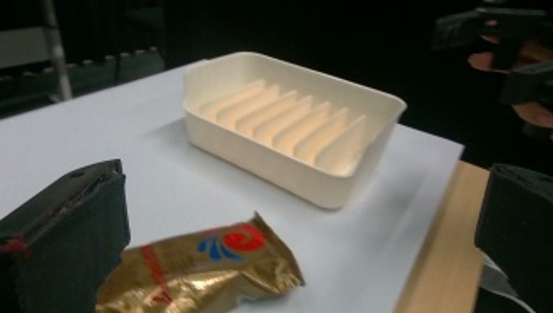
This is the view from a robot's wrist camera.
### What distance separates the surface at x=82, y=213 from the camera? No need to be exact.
Around 0.07 meters.

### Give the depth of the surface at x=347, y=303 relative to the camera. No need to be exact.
0.28 meters.

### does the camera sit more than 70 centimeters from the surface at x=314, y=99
No

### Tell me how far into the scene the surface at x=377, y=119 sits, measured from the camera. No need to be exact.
Somewhere near 0.44 meters.

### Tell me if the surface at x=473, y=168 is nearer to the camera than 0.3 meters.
No

